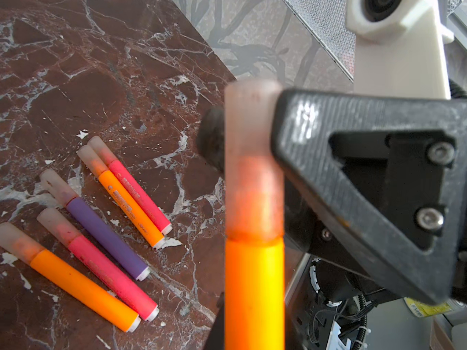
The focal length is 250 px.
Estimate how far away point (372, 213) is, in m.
0.068
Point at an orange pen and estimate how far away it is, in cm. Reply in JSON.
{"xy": [255, 299], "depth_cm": 5.9}
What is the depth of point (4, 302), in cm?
18.5
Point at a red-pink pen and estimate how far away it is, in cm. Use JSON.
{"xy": [112, 272], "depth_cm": 22.7}
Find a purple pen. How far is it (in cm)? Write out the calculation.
Location: (106, 237)
Endpoints: (42, 172), (145, 277)
Apparent size = √((145 − 42)² + (277 − 172)²) = 147 px
Real size ≈ 13.5 cm
Depth = focal length × real size / apparent size = 250 × 13.5 / 147 = 23.0 cm
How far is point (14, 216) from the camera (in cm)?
21.6
